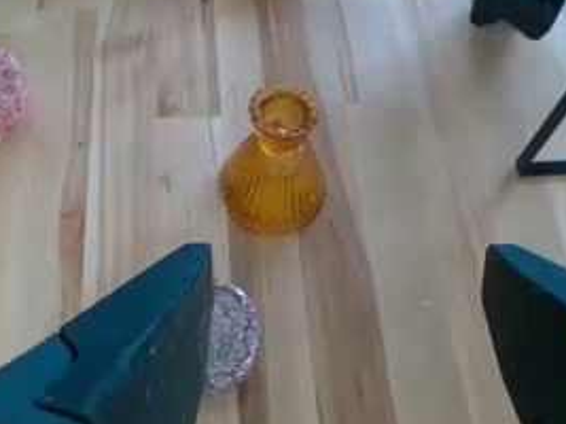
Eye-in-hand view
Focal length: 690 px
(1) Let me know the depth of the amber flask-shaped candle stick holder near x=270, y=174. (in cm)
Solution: That's 41.6 cm.
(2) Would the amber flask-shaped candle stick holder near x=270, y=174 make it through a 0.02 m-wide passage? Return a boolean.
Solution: false
